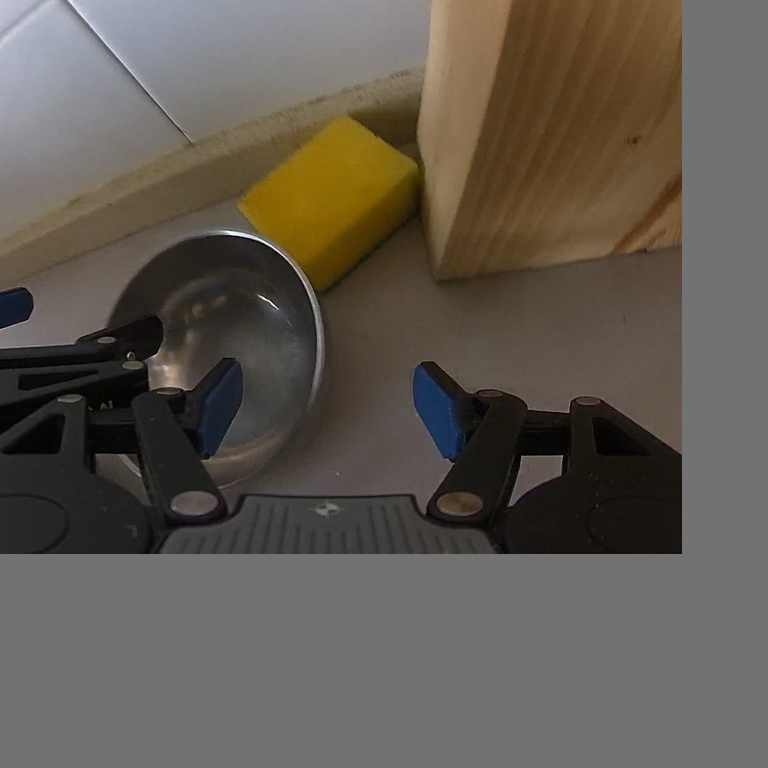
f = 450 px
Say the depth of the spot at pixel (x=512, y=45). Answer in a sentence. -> The camera is separated from the spot at pixel (x=512, y=45) by 8.5 centimeters.
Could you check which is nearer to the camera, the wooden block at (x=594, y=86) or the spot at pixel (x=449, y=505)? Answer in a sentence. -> In the depth comparison of the wooden block at (x=594, y=86) and the spot at pixel (x=449, y=505), the closer one is the spot at pixel (x=449, y=505).
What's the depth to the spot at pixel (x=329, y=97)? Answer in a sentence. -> The camera is separated from the spot at pixel (x=329, y=97) by 22.9 centimeters.
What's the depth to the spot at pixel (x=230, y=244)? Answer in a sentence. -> The spot at pixel (x=230, y=244) appears at a camera distance of 17.1 centimeters.
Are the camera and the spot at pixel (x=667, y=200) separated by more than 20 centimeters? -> No
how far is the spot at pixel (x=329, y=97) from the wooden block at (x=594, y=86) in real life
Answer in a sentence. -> The distance of the wooden block at (x=594, y=86) from the spot at pixel (x=329, y=97) is about 16.0 centimeters.
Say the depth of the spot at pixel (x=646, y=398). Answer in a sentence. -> From the viewpoint of this photo, the spot at pixel (x=646, y=398) is 16.5 centimeters away.
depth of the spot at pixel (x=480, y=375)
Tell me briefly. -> The depth of the spot at pixel (x=480, y=375) is 19.3 centimeters.
